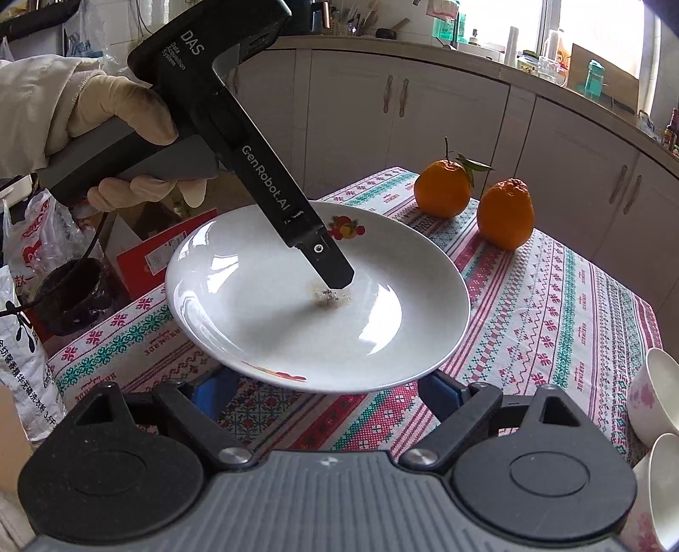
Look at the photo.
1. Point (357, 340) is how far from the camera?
roughly 156 millimeters
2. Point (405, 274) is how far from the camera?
roughly 193 millimeters
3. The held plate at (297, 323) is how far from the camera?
roughly 162 millimeters
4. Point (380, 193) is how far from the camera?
roughly 440 millimeters
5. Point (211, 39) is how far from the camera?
roughly 111 millimeters
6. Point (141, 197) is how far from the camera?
roughly 171 millimeters
